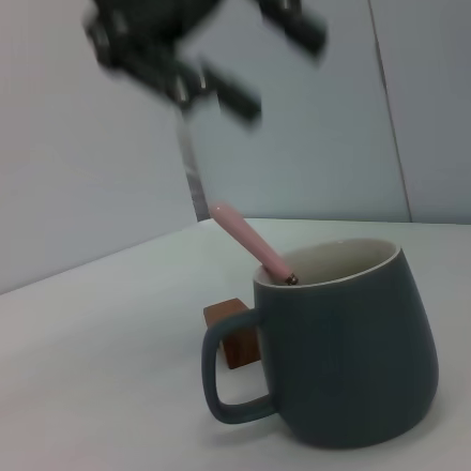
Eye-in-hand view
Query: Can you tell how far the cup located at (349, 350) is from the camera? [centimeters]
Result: 30.9 centimeters
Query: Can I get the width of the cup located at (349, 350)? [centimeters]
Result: 11.9 centimeters
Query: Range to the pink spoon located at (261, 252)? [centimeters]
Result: 35.1 centimeters
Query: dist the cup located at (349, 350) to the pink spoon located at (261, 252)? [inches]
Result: 2.9 inches
